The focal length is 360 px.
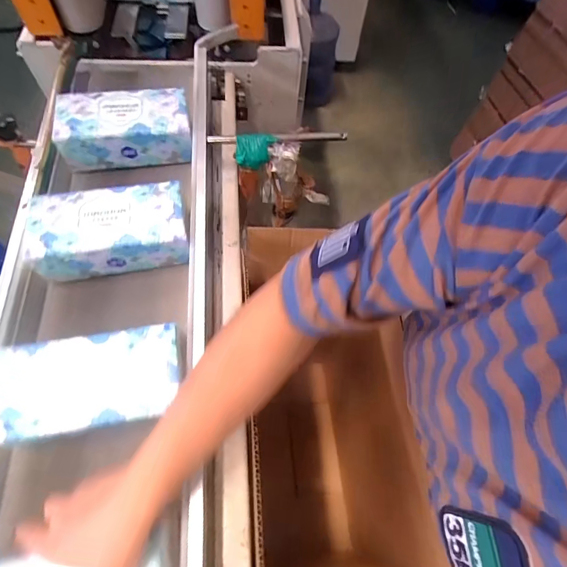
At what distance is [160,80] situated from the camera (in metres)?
0.629

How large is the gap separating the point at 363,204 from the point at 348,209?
8.4cm

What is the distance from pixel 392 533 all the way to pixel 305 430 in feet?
1.000

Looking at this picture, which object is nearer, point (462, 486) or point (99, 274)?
point (462, 486)

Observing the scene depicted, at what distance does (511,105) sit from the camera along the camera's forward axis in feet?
4.084

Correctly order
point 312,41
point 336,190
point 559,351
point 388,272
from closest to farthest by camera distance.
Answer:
point 559,351 → point 388,272 → point 312,41 → point 336,190

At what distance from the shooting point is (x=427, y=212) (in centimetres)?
22.4

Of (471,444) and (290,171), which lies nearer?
(471,444)

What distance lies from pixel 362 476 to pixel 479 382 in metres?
0.478

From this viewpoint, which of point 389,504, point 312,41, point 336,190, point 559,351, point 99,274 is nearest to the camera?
point 559,351

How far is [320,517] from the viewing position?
0.687 metres

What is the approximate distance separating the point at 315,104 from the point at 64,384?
5.801 ft

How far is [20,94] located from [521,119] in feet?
7.151

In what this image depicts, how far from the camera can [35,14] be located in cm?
53.2

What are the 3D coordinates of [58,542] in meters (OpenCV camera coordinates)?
(-0.168, 0.194, 0.270)

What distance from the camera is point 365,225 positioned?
255 mm

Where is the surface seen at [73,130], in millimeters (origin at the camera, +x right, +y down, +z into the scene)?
(-263, -192, 454)

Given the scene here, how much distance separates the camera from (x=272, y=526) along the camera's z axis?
658 mm

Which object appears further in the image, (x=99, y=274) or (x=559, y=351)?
(x=99, y=274)

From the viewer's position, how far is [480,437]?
0.729ft

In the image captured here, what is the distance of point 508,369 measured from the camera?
20.3 centimetres

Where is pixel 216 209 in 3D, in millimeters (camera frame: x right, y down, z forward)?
(-95, -104, 514)

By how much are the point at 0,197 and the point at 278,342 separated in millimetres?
556
